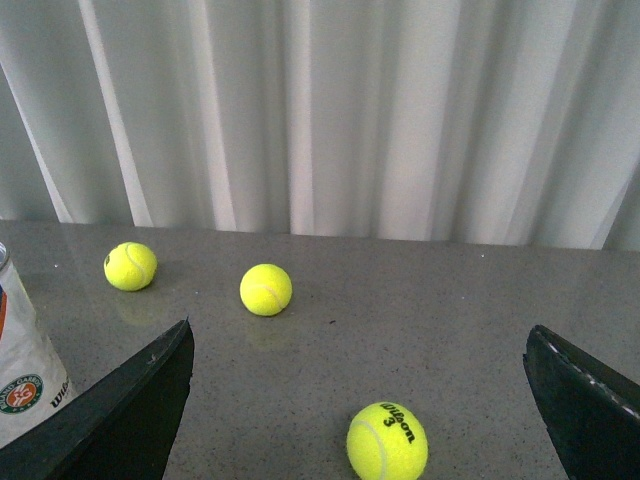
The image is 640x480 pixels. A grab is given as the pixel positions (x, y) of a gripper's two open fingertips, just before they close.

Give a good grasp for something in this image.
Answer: [[98, 271], [160, 263]]

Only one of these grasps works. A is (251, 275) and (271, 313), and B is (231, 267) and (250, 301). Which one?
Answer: A

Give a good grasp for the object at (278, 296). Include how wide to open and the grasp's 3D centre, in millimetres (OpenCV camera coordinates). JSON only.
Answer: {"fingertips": [[239, 300], [294, 283]], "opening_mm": 79, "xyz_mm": [-69, 62, 528]}

